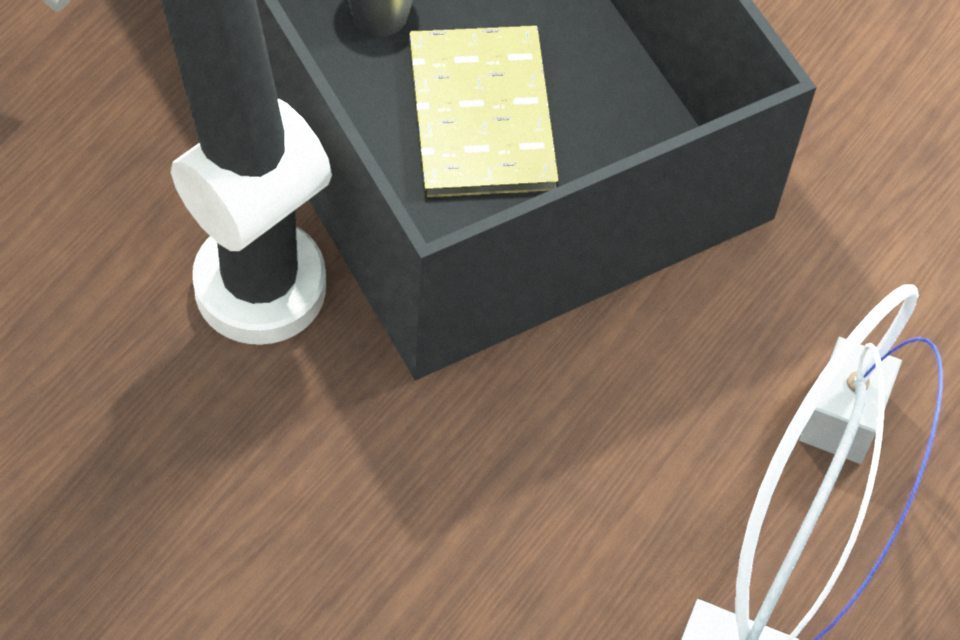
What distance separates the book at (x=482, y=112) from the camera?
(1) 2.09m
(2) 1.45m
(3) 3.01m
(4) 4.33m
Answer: 1
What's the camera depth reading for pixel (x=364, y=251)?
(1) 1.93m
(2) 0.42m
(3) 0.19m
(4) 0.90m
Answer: 1
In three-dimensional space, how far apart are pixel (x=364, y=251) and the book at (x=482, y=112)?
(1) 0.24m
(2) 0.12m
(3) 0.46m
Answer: 1
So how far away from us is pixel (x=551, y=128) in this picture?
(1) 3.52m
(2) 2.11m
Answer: 2
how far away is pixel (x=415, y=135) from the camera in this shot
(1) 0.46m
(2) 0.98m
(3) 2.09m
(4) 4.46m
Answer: 3
